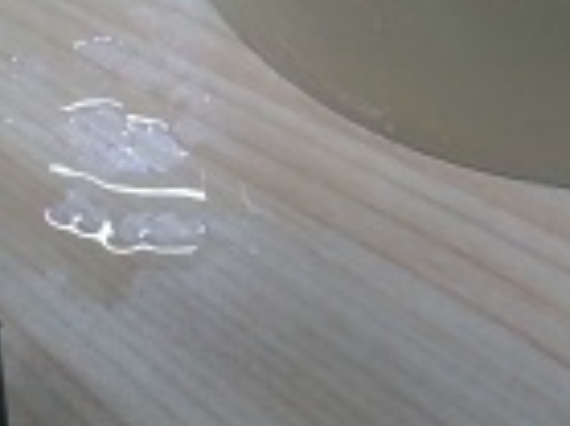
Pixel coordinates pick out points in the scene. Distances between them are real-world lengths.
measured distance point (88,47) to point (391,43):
2 inches
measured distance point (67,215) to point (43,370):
1 inch
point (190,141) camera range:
5 inches
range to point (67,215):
5 inches
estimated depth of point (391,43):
4 inches
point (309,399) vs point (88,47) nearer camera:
point (309,399)
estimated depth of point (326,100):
5 inches
